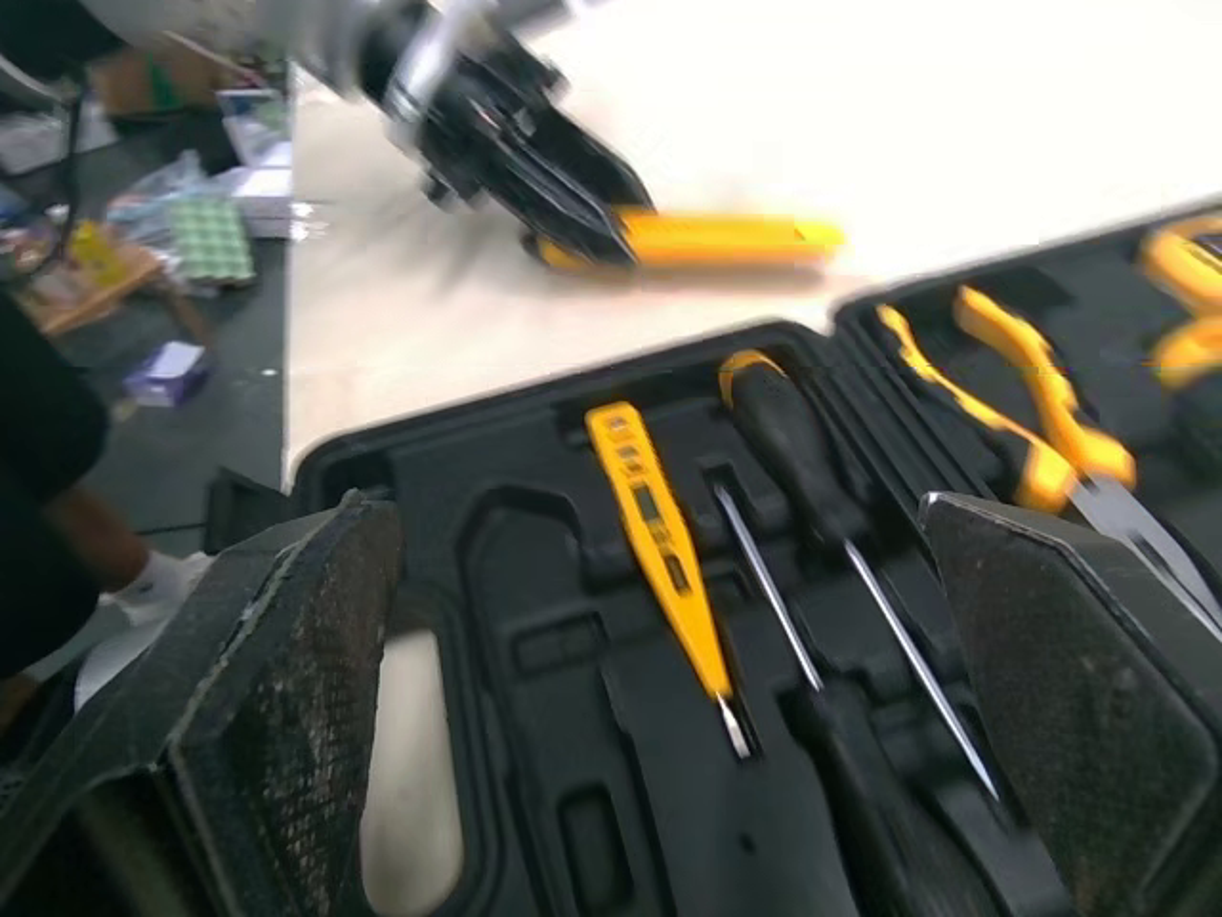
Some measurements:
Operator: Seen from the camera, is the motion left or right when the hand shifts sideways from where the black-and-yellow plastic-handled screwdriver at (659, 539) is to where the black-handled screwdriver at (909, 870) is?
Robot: right
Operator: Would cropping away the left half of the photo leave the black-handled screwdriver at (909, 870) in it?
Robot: yes
